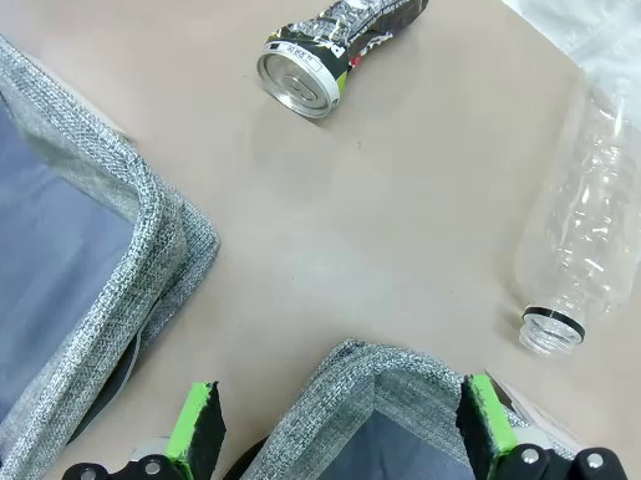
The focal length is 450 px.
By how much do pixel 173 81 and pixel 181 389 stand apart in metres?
0.199

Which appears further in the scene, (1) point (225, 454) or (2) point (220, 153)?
(2) point (220, 153)

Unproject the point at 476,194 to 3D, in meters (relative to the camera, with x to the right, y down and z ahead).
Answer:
(0.105, -0.031, 0.290)

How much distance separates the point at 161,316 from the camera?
245mm

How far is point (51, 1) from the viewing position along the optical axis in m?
0.284

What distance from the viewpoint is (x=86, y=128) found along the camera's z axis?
0.161m

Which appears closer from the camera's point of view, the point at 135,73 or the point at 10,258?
the point at 10,258

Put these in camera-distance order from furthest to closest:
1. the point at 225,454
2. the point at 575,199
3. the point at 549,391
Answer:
the point at 575,199 → the point at 549,391 → the point at 225,454

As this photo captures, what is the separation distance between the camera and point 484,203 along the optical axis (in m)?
0.289

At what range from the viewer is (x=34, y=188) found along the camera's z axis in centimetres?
25.3

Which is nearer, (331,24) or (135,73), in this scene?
(331,24)

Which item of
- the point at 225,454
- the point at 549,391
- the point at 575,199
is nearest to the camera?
the point at 225,454

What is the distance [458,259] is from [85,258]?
9.26 inches

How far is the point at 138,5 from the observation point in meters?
0.290

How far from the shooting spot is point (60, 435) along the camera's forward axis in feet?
0.573

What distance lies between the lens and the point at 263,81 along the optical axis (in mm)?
285

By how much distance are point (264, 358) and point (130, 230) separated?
11.3 centimetres

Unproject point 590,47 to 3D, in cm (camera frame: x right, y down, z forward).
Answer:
(24.1, -17.7, 32.9)

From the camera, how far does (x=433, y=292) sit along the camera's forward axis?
10.78 inches

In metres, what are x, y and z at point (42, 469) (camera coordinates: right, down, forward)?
(-0.141, 0.113, 0.174)

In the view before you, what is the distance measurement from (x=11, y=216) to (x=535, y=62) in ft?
1.336

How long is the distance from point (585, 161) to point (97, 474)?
1.182ft

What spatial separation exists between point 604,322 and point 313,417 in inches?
9.65
